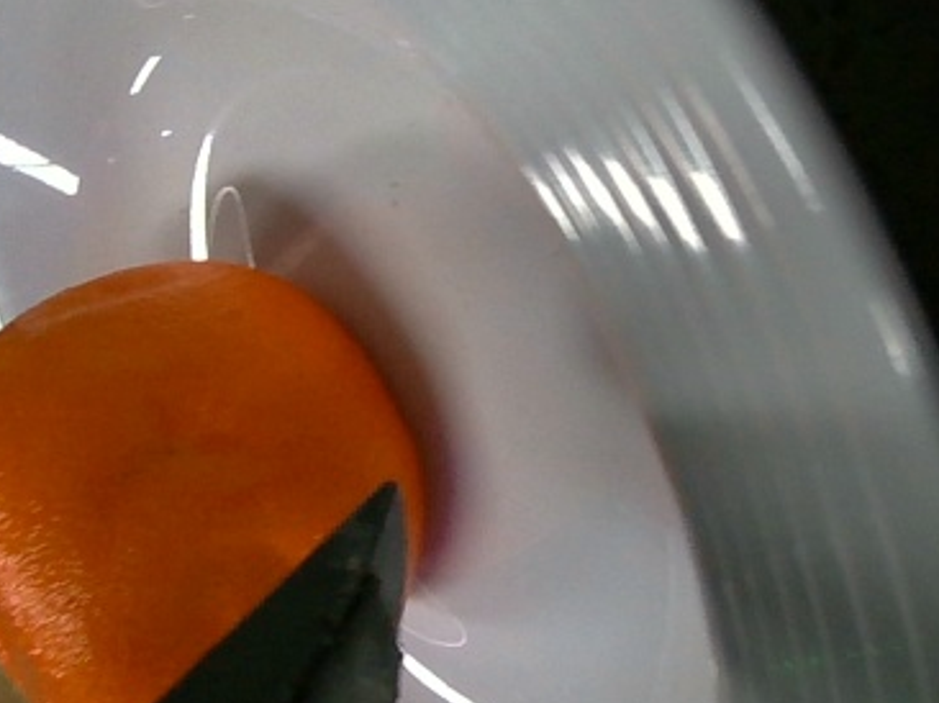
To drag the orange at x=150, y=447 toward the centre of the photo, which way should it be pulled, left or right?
right
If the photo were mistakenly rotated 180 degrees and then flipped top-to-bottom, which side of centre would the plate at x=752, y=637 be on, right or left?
left
